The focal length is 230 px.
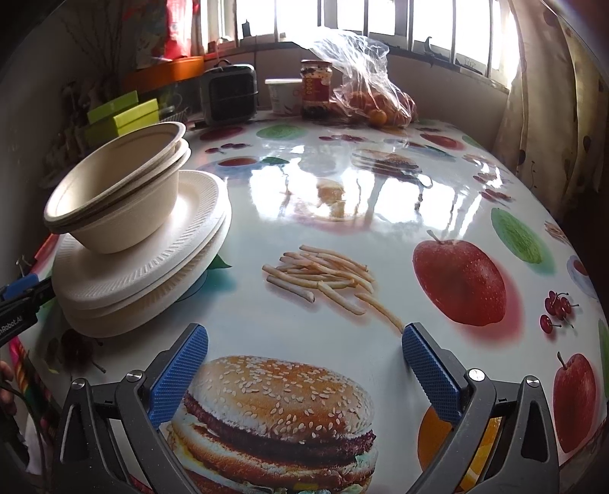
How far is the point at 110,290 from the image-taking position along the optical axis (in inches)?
3.94

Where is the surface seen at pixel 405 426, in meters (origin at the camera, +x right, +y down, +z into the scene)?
(0.047, 0.077, 0.079)

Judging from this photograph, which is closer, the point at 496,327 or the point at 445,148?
the point at 496,327

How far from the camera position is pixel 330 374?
0.10 metres

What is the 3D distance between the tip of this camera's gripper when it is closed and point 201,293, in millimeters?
65

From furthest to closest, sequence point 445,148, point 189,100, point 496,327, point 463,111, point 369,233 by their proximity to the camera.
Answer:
point 189,100 > point 463,111 > point 445,148 > point 369,233 > point 496,327

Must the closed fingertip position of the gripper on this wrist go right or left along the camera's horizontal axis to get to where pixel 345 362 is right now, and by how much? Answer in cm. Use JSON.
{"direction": "right", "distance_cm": 1.9}

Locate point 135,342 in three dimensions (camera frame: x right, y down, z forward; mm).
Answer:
(-100, 50, 106)

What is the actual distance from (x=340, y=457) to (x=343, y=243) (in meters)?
0.13

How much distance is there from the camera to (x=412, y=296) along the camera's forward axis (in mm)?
130

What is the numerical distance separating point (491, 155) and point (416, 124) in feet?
0.71

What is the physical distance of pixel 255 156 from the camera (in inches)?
10.89

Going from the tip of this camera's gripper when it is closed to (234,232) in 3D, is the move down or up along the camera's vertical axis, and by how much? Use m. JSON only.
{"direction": "up", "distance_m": 0.056}

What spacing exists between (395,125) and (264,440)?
529 millimetres

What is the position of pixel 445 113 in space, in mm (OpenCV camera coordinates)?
(441, -452, 527)

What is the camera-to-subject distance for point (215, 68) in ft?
1.05

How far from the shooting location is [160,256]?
0.12 metres

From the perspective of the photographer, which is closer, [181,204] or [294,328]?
[294,328]

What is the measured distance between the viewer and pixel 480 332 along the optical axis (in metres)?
0.11

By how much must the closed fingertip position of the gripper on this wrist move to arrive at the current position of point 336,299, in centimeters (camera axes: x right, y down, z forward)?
(1.7, -1.3, 0.1)

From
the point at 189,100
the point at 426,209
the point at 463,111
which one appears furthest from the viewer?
the point at 189,100

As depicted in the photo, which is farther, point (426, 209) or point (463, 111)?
point (463, 111)

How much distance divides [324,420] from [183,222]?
6.28 inches

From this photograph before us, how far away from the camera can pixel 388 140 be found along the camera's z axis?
0.34m

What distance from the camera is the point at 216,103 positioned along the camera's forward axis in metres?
0.37

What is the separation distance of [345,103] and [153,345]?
522 millimetres

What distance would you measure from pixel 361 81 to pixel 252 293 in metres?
0.49
